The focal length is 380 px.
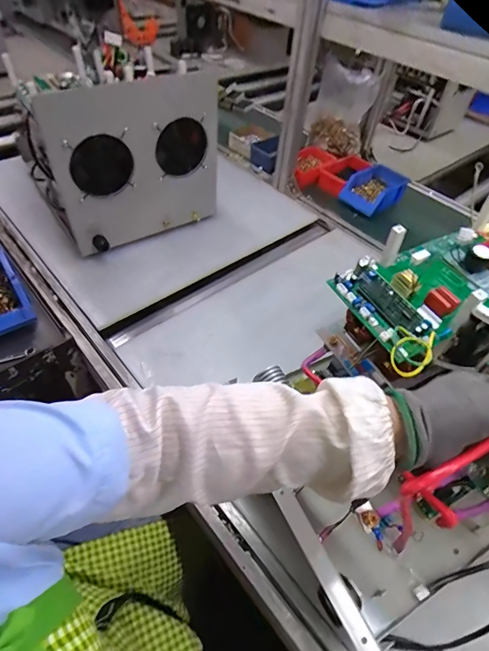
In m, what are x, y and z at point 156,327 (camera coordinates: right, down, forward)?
(-0.159, 0.003, 0.681)

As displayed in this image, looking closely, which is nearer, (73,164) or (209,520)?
(209,520)

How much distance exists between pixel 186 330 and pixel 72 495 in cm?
45.2

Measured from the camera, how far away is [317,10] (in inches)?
28.06

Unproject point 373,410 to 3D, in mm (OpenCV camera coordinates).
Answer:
(98, 65, 287)

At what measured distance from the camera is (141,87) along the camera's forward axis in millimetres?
747

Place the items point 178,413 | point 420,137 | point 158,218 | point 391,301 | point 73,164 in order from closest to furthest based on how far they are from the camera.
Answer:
point 178,413 → point 391,301 → point 73,164 → point 158,218 → point 420,137

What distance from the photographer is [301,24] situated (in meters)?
0.73

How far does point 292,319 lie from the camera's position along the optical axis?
72.5 centimetres

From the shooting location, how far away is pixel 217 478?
291 mm

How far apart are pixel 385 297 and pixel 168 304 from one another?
1.455 feet

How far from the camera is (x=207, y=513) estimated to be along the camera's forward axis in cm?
48.2

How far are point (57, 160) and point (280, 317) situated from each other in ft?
1.53

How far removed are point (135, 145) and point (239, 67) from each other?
1.09 metres

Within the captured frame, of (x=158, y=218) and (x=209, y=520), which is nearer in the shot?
(x=209, y=520)

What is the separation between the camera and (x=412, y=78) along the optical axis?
124.7 cm

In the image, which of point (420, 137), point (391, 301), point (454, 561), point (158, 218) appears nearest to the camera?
point (391, 301)

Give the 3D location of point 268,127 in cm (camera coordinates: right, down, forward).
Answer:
(8.7, -73.0, 138.4)

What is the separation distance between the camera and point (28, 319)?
1.998ft

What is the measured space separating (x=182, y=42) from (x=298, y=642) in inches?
75.92

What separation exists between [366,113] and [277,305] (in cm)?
67.6

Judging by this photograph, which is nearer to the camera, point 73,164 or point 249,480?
point 249,480

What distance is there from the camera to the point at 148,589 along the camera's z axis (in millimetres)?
532
